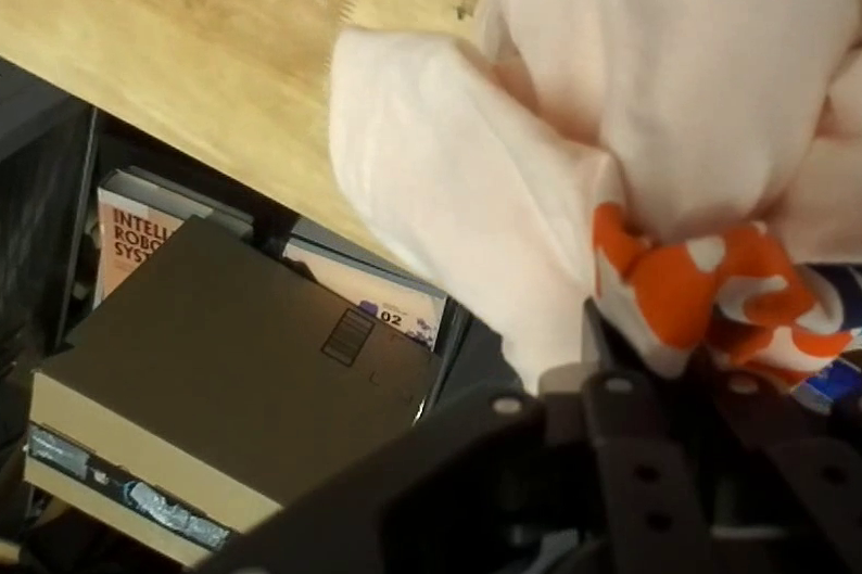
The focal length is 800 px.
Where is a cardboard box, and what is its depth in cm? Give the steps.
Position in the image: (229, 386)
Endpoints: (142, 541), (296, 274)
Span in pixels = √((296 − 142)² + (541 − 274)²) = 308 px
Physical span ≈ 32.3 cm
Depth = focal length × physical span ÷ span in pixels = 800 × 32.3 ÷ 308 = 83.9 cm
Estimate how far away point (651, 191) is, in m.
0.155
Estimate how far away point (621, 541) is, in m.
0.085
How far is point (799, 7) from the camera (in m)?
0.156
